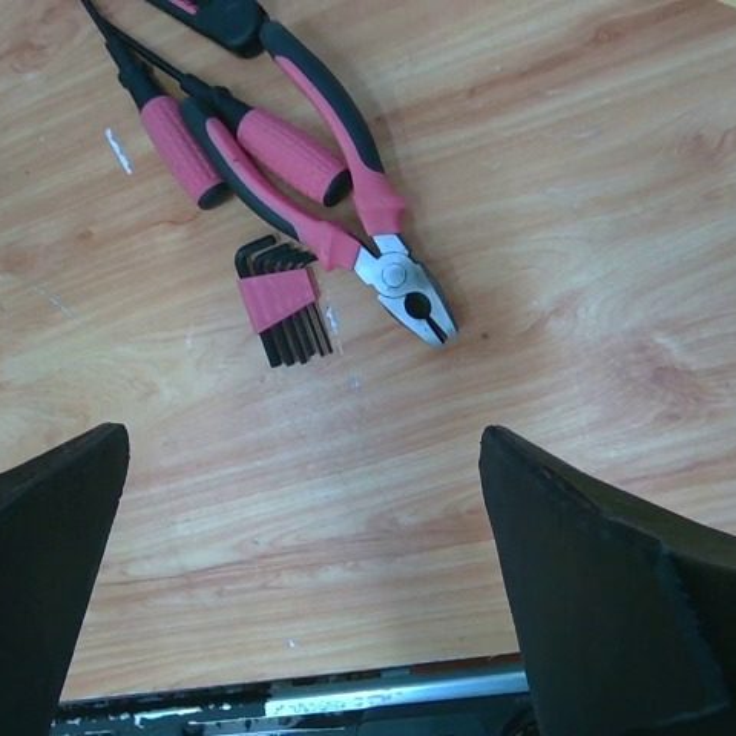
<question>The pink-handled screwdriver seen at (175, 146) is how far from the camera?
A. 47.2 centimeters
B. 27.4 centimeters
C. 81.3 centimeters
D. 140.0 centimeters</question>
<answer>B</answer>
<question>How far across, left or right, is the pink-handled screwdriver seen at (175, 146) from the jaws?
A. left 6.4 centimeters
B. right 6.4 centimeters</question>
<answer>A</answer>
